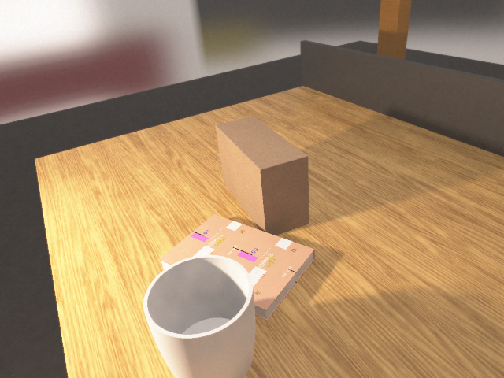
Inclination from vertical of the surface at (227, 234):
90 deg
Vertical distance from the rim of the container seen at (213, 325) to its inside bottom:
10 cm
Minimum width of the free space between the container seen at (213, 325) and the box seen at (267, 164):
17 cm
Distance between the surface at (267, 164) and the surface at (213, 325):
24 cm
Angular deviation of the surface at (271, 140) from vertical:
90 deg
